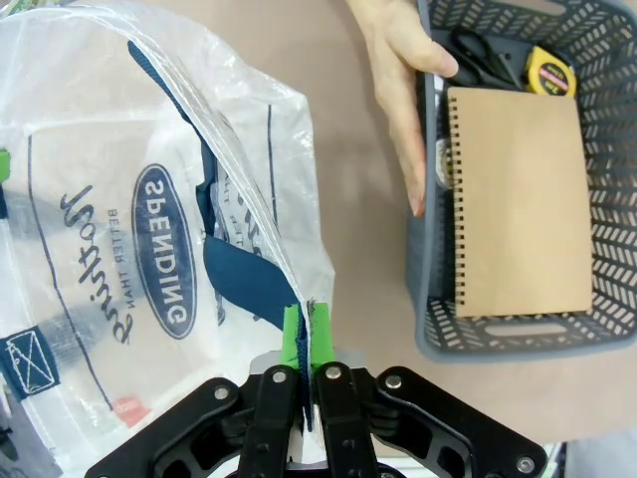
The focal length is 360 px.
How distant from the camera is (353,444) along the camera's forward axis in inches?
2.83

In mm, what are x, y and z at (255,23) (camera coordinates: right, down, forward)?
(-69, -240, 334)

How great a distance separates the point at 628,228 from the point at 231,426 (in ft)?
1.166

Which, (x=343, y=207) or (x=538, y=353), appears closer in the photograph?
(x=538, y=353)

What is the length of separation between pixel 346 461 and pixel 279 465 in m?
0.014

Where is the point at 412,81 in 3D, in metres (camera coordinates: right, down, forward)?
(0.066, -0.116, 0.232)

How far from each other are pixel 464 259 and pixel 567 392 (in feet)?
0.931

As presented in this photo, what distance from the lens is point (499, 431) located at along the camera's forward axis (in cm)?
7.3

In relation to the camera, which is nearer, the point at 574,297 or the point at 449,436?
the point at 449,436

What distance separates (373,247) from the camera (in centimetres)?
35.9

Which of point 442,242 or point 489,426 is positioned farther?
point 442,242

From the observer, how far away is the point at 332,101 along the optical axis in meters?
0.340

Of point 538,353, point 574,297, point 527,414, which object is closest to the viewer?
point 538,353

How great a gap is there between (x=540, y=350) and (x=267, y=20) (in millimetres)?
407

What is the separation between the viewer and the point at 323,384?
95 mm

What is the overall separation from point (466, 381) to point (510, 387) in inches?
2.45

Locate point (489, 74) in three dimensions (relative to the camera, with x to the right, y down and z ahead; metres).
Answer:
(0.163, -0.165, 0.293)

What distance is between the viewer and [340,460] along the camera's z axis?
6.7cm

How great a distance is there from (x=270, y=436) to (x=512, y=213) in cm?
27.5

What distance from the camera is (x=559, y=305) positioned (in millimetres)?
276

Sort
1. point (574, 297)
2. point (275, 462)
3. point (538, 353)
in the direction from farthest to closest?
1. point (574, 297)
2. point (538, 353)
3. point (275, 462)

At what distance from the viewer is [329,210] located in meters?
0.357

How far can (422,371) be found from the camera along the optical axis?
14.75 inches
